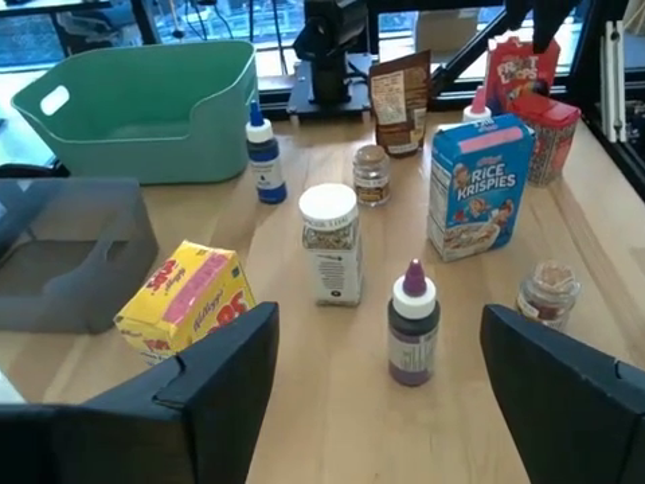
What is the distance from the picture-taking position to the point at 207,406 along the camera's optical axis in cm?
6.5

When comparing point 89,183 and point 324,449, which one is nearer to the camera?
point 324,449

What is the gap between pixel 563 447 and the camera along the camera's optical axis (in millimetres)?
71

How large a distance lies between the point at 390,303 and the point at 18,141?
9.940 ft

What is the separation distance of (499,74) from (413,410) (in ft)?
1.303

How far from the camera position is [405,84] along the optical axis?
20.38 inches

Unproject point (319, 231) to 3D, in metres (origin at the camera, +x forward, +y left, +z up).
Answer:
(0.337, 0.002, 0.008)

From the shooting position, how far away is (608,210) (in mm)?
454

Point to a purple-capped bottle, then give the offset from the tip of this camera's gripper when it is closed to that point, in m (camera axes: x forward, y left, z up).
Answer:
(411,327), offset (0.175, -0.045, -0.036)

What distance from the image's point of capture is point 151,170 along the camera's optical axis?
54.5 centimetres

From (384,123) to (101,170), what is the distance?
1.177 feet

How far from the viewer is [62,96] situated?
0.613 meters

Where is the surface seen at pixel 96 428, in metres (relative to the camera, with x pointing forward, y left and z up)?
(0.041, 0.021, -0.018)

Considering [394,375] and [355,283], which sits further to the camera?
[355,283]

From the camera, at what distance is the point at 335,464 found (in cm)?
29.8

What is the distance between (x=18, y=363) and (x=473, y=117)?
485mm

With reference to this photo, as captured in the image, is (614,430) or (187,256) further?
(187,256)

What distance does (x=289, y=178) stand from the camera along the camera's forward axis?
1.836ft
